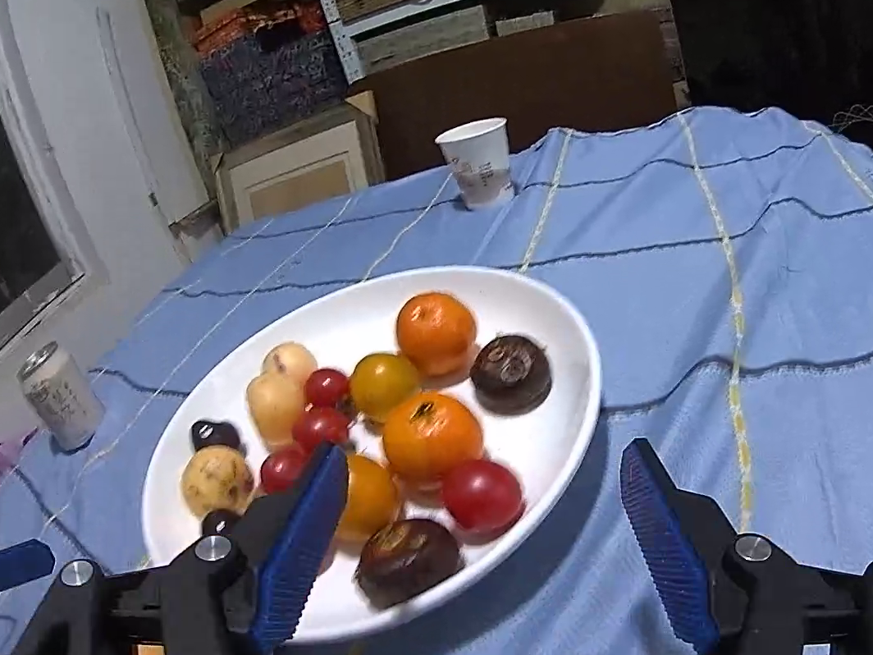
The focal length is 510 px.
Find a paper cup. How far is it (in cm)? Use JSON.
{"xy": [476, 150], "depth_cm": 48.8}
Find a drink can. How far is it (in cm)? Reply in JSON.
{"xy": [52, 380], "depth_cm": 32.2}
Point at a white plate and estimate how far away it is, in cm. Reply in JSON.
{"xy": [349, 324], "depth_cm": 34.6}
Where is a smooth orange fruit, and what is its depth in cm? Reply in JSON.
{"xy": [371, 491], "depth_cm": 19.4}
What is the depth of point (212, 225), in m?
1.603
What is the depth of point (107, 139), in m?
1.164
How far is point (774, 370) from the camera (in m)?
0.226
